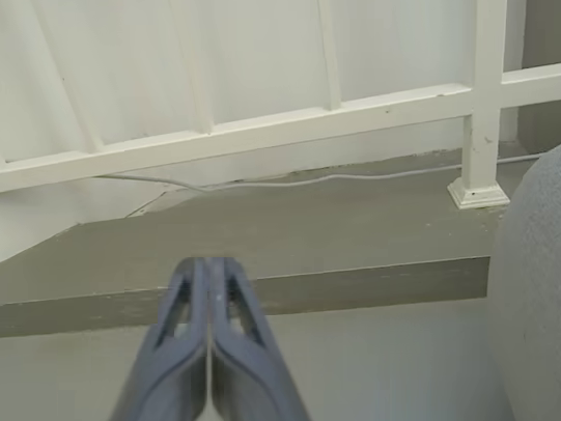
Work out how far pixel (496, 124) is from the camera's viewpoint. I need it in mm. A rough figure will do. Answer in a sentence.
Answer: The camera is 774 millimetres from pixel (496, 124).
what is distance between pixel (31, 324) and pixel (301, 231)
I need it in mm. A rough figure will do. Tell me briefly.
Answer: Close to 488 millimetres.
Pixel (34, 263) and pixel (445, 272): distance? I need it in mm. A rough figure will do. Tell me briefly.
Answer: Somewhere around 701 millimetres.
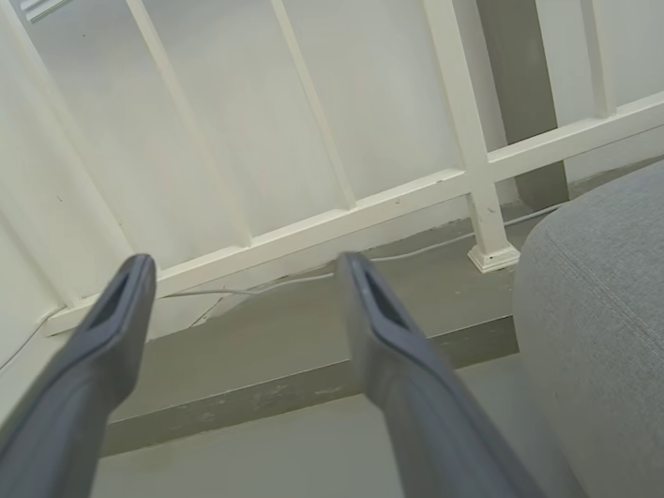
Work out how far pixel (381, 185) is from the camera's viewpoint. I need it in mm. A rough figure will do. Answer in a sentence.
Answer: The camera is 1045 millimetres from pixel (381, 185).
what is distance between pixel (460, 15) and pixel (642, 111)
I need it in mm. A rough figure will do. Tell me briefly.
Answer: Close to 359 millimetres.
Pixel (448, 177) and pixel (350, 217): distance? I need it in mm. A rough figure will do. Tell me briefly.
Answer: Somewhere around 164 millimetres.
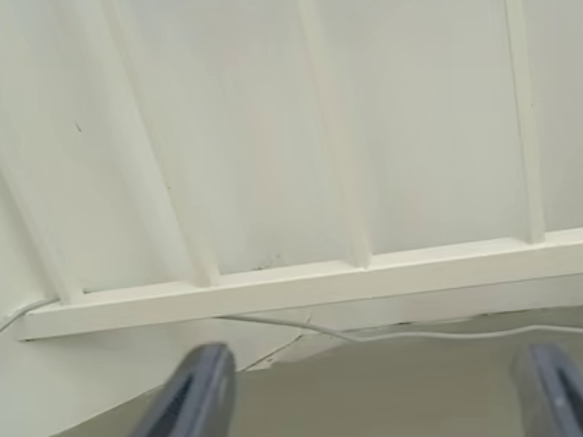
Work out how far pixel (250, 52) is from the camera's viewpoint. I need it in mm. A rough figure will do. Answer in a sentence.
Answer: The camera is 981 millimetres from pixel (250, 52).
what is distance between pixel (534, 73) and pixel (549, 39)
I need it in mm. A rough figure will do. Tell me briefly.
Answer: Close to 43 millimetres.
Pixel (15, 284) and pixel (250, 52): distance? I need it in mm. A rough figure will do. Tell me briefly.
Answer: Somewhere around 430 millimetres.
